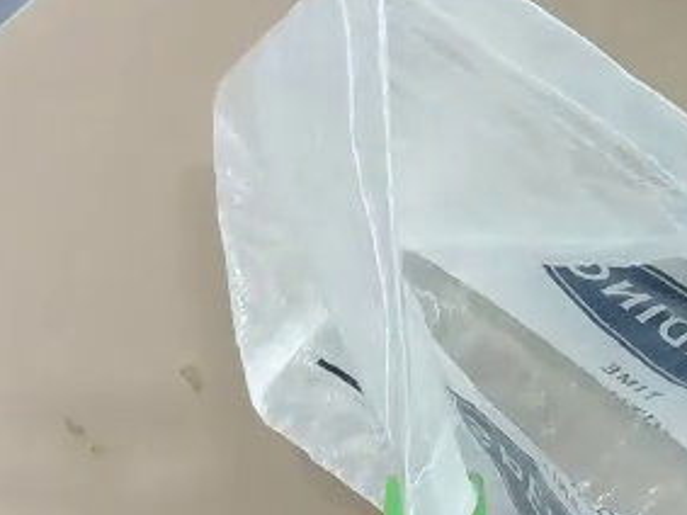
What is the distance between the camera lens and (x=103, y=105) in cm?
39.8

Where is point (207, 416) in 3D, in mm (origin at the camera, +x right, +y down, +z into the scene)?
(-61, 70, 383)

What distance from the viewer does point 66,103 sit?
15.64 inches

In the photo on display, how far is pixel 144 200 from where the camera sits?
39.3 centimetres

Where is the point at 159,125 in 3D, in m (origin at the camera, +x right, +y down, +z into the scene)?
(-0.085, -0.060, 0.397)

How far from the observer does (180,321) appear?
1.272 ft

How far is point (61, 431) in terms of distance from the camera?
1.251ft

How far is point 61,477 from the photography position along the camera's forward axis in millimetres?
379

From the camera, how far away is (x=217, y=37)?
402 mm

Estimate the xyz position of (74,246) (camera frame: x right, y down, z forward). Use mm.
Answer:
(-123, -5, 390)

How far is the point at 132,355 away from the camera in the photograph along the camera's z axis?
38.6cm

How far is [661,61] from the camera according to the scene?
0.41 meters
